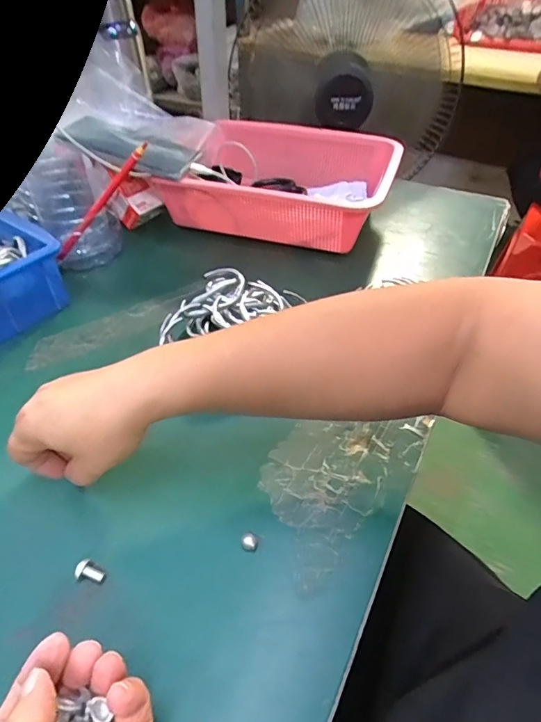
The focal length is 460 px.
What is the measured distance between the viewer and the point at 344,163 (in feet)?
2.076

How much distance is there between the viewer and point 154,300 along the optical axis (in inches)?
19.44

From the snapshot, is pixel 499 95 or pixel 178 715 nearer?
pixel 178 715

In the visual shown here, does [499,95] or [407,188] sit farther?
[499,95]

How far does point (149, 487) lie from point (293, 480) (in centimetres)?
10.4

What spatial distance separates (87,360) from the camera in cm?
43.1

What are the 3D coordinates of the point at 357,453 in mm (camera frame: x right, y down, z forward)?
(68, 71, 354)

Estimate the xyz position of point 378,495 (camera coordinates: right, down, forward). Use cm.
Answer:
(7.8, 9.7, 33.0)

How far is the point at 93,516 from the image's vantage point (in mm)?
315

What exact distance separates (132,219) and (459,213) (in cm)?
44.9

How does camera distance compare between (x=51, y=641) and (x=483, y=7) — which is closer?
(x=51, y=641)

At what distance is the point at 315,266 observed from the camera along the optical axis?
556mm

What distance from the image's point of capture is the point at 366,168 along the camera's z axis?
0.619 meters

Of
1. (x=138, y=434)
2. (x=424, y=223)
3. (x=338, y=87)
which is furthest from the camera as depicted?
(x=338, y=87)

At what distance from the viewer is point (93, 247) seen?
1.846 feet

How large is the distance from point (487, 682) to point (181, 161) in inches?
20.51

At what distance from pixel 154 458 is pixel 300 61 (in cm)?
77.9

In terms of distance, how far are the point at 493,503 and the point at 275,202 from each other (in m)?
0.902

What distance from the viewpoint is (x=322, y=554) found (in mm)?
299

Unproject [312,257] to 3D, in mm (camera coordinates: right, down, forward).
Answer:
(51, -126, 557)

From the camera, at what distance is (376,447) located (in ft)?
1.180

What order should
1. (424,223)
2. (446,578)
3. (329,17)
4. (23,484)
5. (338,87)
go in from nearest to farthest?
(23,484), (446,578), (424,223), (338,87), (329,17)

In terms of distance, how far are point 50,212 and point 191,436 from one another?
1.075ft
